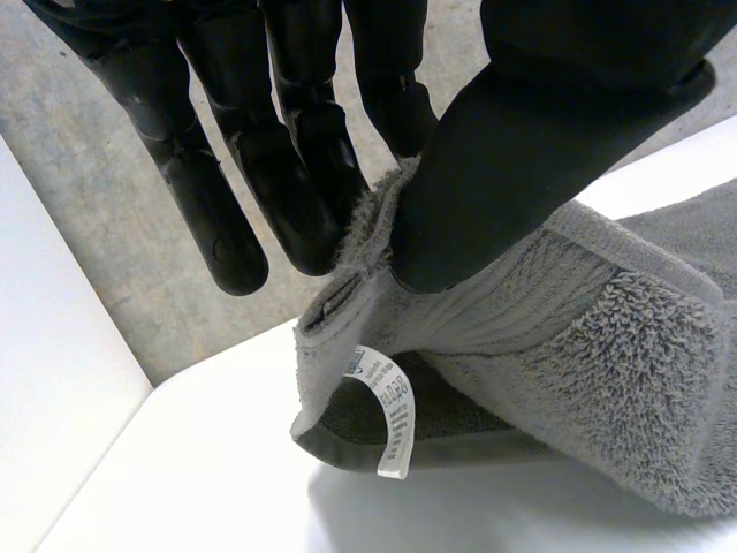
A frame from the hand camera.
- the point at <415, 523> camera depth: 27 centimetres.
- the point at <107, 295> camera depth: 65 centimetres.
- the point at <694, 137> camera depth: 75 centimetres.
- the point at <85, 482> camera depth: 45 centimetres.
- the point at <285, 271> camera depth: 70 centimetres.
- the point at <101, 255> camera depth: 64 centimetres.
